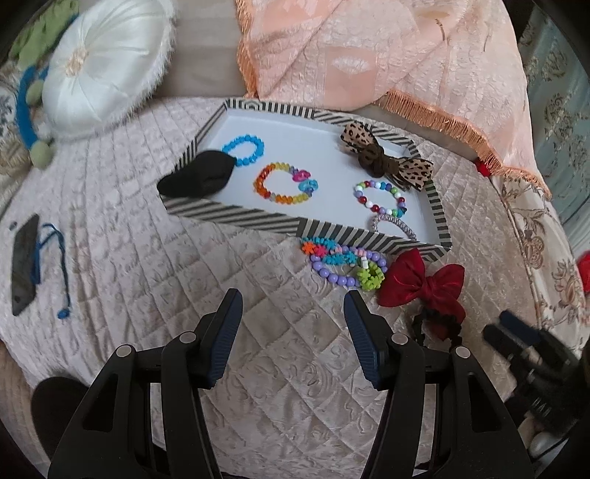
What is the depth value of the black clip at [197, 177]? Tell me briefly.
Close to 191 mm.

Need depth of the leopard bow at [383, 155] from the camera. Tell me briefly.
Depth: 282 mm.

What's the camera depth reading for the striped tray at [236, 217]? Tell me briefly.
218 mm, roughly.

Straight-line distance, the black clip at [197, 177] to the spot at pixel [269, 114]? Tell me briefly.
Straight line: 215 mm.

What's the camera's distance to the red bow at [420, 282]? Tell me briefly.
About 203 mm from the camera.

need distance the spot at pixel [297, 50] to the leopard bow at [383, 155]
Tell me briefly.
approx 264 mm

